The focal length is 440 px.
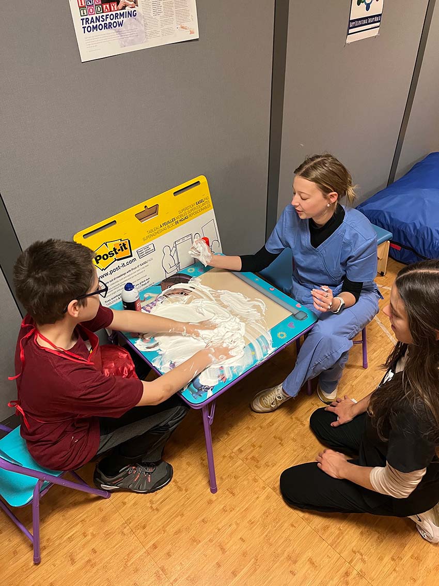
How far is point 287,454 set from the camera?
6.33 ft

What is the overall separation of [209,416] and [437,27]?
2764mm

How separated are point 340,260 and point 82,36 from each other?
1237 mm

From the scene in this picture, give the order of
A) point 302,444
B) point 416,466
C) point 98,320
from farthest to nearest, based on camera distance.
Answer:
1. point 302,444
2. point 98,320
3. point 416,466

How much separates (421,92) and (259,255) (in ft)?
6.43

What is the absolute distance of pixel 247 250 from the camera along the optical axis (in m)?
2.48

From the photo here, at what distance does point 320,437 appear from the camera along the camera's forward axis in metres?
1.95

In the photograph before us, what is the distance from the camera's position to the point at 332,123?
2.42 meters

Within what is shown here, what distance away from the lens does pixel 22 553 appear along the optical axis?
1.64m

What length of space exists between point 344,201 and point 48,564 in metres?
2.00

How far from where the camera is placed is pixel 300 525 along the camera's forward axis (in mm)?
1705

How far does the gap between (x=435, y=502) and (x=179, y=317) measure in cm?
111

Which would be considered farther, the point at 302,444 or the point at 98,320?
the point at 302,444

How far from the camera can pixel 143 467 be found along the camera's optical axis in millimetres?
1797

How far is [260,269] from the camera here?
2.00 meters

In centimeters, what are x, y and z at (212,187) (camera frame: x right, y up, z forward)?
(-3, 49, 204)

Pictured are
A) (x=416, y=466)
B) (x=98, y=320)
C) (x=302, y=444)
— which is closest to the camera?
(x=416, y=466)

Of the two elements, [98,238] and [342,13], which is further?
[342,13]

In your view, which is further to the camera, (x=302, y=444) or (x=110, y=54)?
(x=302, y=444)

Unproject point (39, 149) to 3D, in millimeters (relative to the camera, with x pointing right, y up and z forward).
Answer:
(-582, 463, 1427)

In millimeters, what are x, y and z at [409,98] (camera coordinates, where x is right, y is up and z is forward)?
(1252, 1281, 2910)

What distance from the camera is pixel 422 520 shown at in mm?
1597

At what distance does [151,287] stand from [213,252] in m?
0.36
